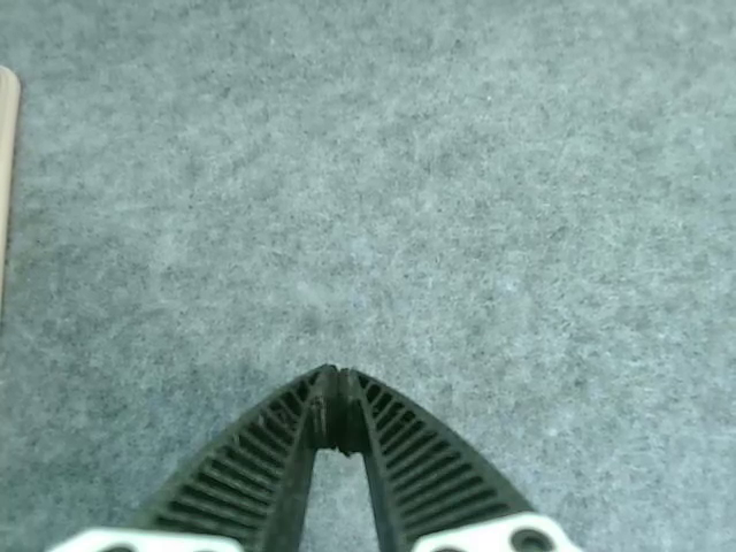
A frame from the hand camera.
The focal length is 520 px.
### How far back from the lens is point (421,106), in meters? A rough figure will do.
0.21 meters

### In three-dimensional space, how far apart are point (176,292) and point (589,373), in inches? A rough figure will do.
6 inches

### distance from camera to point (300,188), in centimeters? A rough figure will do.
20 centimeters

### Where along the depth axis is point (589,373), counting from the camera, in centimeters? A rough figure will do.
17 centimeters

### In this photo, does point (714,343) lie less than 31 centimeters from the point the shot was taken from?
yes

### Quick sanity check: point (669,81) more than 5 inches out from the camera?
yes

